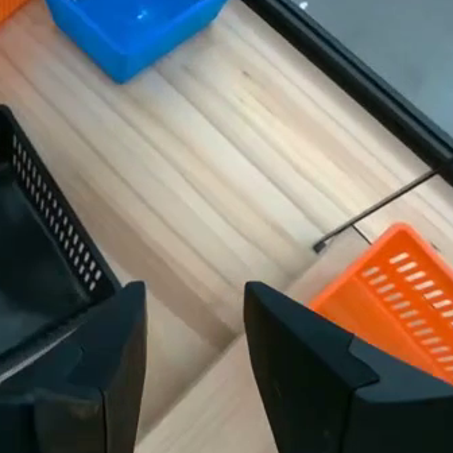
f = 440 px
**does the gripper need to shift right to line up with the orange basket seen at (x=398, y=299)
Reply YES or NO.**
YES

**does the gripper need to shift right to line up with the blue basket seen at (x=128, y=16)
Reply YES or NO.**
NO

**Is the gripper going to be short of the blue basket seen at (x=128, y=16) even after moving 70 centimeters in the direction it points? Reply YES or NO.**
NO

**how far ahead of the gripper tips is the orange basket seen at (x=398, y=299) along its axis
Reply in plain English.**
Measured along the approach axis, the fingertips are short of the orange basket seen at (x=398, y=299) by 15.5 centimeters.

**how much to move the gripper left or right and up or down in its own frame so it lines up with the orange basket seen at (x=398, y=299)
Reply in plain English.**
In the tool frame, pointing the fingers straight at the orange basket seen at (x=398, y=299) calls for a shift of 14.5 centimeters right and 9.3 centimeters down.

